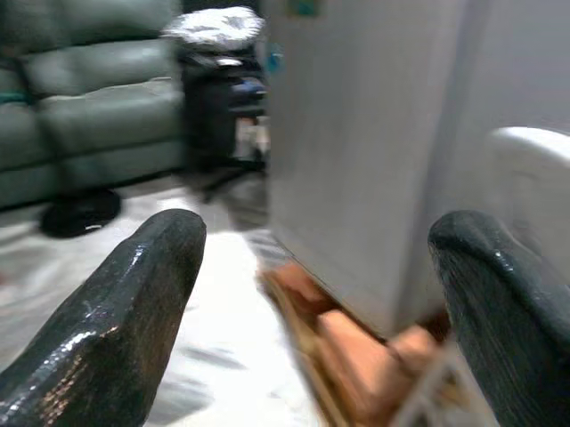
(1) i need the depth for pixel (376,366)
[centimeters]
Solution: Maybe 69.8 cm.
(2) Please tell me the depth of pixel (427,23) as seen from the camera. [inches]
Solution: Its depth is about 16.8 in.
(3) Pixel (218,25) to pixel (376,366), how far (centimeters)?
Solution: It comes to 124.7 cm.
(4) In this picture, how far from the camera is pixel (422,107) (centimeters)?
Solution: 46.8 cm or so.
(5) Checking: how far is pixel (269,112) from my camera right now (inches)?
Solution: It's roughly 33.6 in from the lens.
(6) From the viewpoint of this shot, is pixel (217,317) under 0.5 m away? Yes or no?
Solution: No
